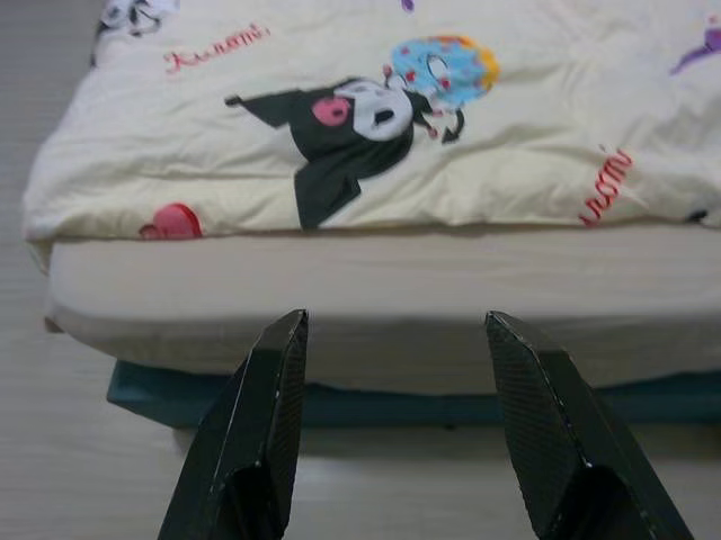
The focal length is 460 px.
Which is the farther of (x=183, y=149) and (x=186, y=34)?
(x=186, y=34)

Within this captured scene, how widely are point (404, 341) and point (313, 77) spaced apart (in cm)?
31.7

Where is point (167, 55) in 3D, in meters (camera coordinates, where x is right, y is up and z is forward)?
(-0.245, 0.266, 0.577)

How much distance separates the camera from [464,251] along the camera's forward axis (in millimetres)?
458

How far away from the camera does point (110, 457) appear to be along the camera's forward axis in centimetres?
81.3

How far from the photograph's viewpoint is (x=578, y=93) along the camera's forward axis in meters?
0.495

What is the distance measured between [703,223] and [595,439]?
0.489 metres

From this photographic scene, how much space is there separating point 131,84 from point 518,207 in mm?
474

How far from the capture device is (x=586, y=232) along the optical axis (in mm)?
454

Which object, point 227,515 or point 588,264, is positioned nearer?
point 227,515

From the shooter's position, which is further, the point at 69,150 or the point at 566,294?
the point at 69,150

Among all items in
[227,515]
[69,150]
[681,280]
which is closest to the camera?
[227,515]

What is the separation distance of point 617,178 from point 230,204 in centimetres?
38.8

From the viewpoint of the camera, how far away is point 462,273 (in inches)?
17.69

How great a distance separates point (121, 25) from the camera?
0.631 meters

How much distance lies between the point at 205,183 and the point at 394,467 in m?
0.566

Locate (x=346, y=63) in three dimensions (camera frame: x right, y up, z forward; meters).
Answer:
(-0.018, 0.239, 0.539)

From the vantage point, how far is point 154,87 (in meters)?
0.544

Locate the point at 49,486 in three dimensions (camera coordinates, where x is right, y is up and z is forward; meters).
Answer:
(-0.548, -0.385, 0.805)

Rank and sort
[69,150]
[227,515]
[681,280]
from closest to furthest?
[227,515]
[681,280]
[69,150]

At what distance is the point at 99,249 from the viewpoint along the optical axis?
0.504m

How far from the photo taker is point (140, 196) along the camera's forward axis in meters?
0.492

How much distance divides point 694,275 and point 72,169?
0.649 metres
